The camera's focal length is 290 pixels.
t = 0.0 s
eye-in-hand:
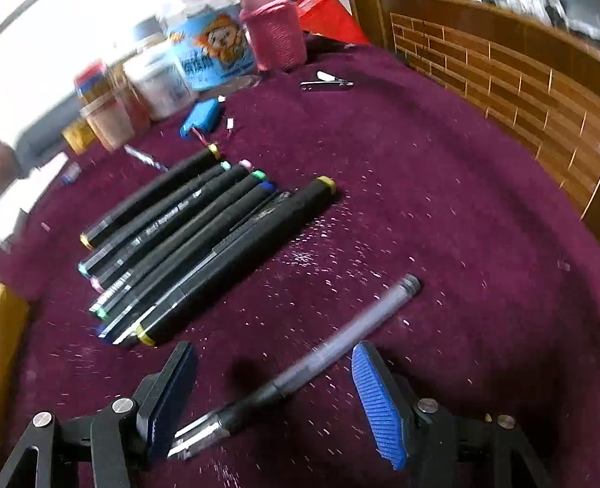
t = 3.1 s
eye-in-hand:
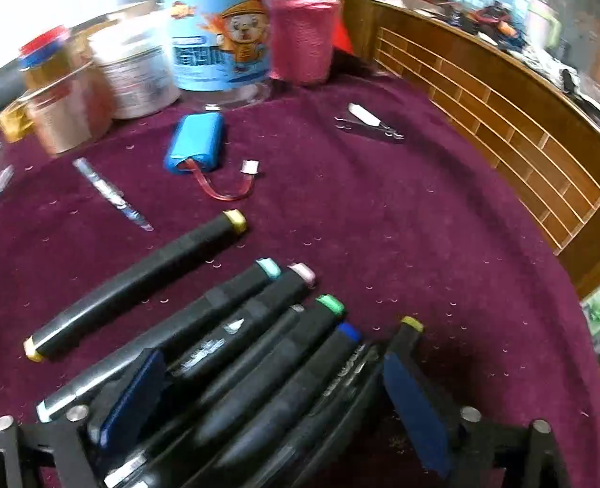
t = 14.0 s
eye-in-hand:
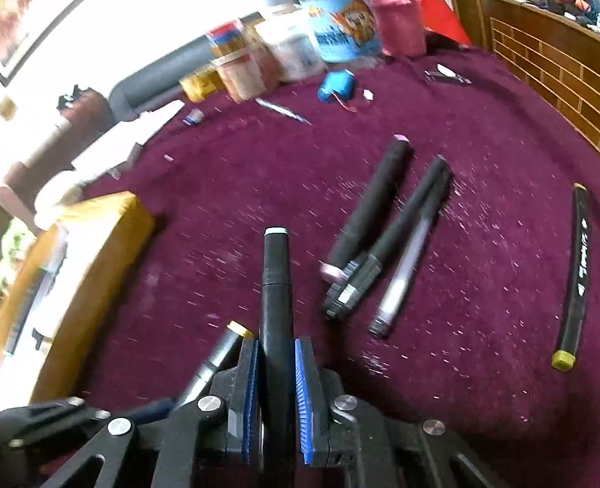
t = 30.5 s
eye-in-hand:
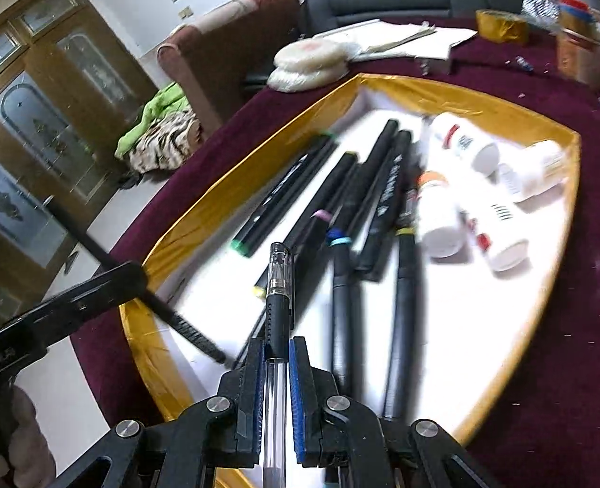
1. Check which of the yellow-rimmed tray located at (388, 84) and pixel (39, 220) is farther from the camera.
pixel (39, 220)
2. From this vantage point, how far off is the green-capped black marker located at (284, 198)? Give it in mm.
approx. 234 millimeters
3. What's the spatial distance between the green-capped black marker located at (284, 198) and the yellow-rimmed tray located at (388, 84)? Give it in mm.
approx. 159 millimeters
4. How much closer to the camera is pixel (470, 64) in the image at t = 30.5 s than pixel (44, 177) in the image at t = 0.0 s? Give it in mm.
135 millimeters
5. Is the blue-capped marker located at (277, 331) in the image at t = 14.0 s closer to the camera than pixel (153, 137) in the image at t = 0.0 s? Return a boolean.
true
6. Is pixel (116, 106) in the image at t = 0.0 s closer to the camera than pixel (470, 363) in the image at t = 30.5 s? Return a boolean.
false
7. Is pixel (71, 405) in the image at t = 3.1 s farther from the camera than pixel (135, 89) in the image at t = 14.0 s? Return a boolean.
false
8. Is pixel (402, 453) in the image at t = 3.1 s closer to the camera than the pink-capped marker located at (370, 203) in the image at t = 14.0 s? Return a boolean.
true
